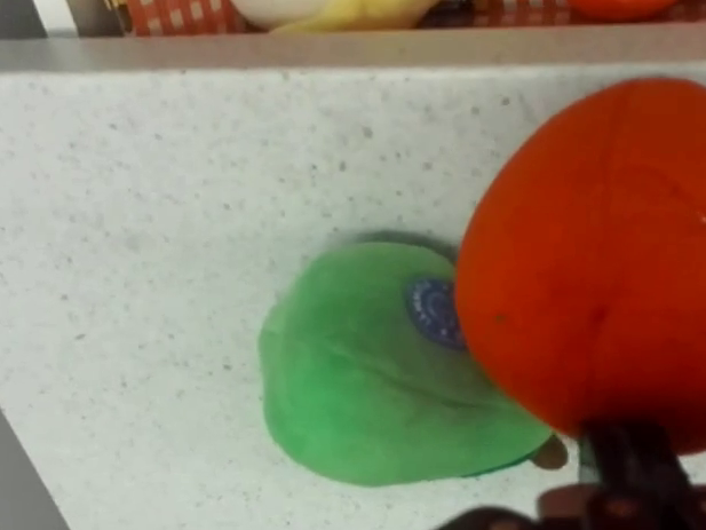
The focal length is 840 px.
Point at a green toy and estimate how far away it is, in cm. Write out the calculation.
Location: (379, 384)
Opposite edges: (310, 262), (438, 479)
Span in pixels = √((438 - 310)² + (479 - 262)²) = 252 px
Real span ≈ 6.5 cm
Distance = focal length × real span / span in pixels = 840 × 6.5 / 252 = 21.7 cm
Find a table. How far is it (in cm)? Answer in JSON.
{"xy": [125, 191], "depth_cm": 24.8}
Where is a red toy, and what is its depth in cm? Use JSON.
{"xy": [664, 259], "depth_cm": 14.8}
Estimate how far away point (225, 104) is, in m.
0.22
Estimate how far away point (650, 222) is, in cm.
14.8
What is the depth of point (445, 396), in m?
0.20
